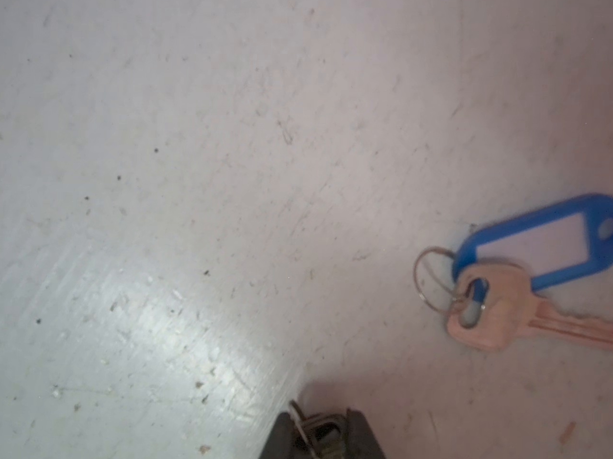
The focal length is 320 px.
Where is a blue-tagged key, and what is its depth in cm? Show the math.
Pixel: (571, 238)
Opposite edges: (531, 212), (554, 284)
Span in pixels = √((554 - 531)² + (284 - 212)²) = 76 px
True span ≈ 2.1 cm
Distance = focal length × true span / span in pixels = 320 × 2.1 / 76 = 8.8 cm
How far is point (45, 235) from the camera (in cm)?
10.9
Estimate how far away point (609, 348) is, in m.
0.094
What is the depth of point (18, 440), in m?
0.114
